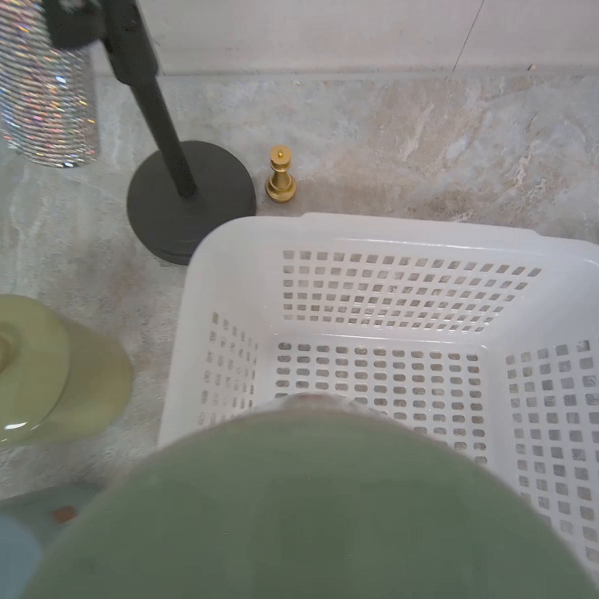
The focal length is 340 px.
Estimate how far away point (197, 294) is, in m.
0.180
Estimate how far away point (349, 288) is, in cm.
23.5
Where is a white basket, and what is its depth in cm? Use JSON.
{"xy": [486, 331], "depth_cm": 27.3}
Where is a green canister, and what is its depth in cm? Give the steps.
Pixel: (17, 377)
Opposite edges: (10, 294), (26, 444)
Size in pixels = sqrt((26 - 10)^2 + (444 - 294)^2) = 151 px
Physical size: about 7.7 cm
Distance = focal length * physical size / size in pixels = 340 * 7.7 / 151 = 17.3 cm
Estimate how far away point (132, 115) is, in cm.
31.9
